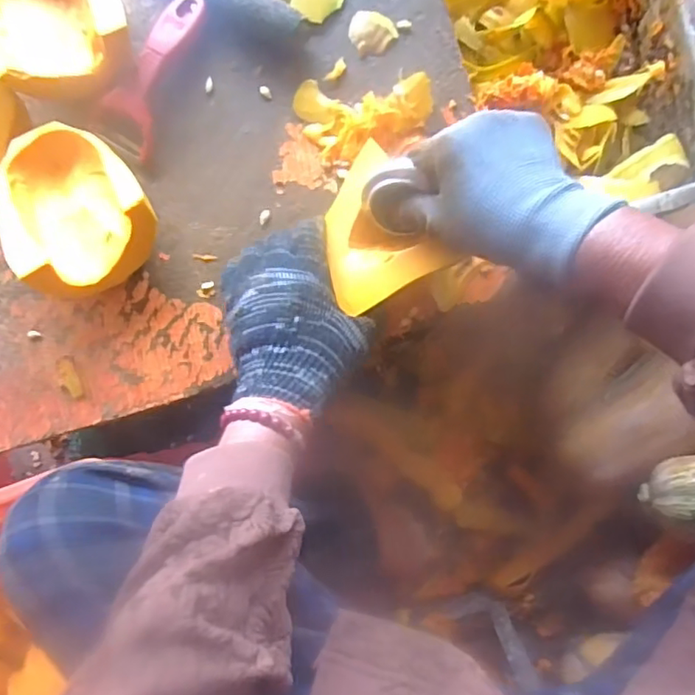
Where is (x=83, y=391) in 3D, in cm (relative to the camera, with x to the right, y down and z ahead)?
(-23.4, 4.1, 48.9)

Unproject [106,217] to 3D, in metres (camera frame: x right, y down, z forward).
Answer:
(-0.196, -0.102, 0.462)

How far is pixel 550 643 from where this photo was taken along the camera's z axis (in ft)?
2.33

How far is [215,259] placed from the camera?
1.610ft

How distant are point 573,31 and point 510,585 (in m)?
0.58

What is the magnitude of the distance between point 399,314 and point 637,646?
286 mm

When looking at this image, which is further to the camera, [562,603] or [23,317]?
[562,603]

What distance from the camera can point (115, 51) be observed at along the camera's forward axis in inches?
18.83

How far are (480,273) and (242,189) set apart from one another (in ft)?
0.69

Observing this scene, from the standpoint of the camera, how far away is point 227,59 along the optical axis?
19.64 inches

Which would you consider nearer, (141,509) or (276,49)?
(141,509)

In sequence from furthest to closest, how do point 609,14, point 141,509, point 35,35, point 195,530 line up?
point 609,14 → point 35,35 → point 141,509 → point 195,530

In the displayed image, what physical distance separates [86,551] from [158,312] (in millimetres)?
224

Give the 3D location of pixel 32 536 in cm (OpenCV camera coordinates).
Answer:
(-18.9, 11.4, 32.0)

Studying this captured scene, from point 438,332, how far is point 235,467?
42.3cm

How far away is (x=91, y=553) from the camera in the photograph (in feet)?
1.07

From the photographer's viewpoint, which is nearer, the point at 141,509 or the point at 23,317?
the point at 141,509

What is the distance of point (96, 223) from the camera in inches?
18.49

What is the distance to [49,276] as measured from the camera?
43.6cm

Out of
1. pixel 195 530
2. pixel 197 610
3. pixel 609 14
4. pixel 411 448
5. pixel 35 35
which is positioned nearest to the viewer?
pixel 197 610

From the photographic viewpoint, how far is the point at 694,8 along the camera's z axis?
506 mm

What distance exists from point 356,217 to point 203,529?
25.0 centimetres

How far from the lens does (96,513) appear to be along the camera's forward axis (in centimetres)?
33.9
